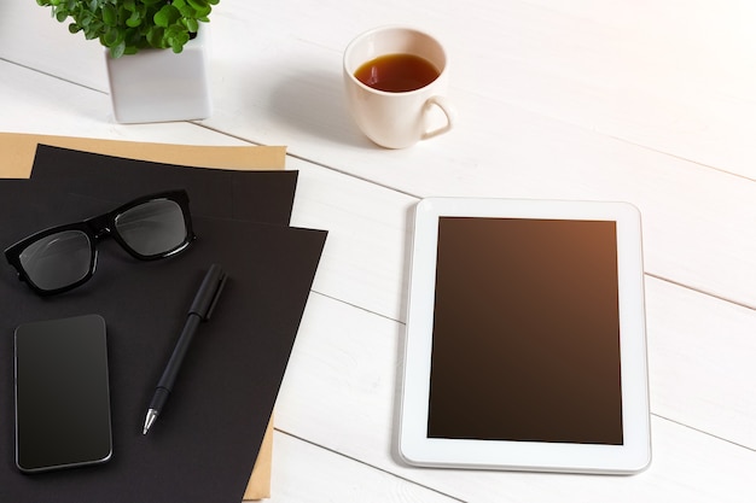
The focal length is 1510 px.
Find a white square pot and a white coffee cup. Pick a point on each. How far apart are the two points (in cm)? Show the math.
White square pot: at (161, 83), depth ≈ 128.3 cm
White coffee cup: at (397, 105), depth ≈ 123.4 cm
Gap in the image plane ≈ 20.2 cm
Depth gap = 128.3 - 123.4 = 4.9 cm
Distance = √(gap in the image plane² + depth gap²) = √(20.2² + 4.9²) = 20.8 cm
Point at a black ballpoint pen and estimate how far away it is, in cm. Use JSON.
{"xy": [186, 339], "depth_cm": 115.2}
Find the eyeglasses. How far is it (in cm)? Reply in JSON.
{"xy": [80, 239], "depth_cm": 120.6}
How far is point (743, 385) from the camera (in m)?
1.16
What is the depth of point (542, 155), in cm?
129.2
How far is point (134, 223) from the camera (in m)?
1.22
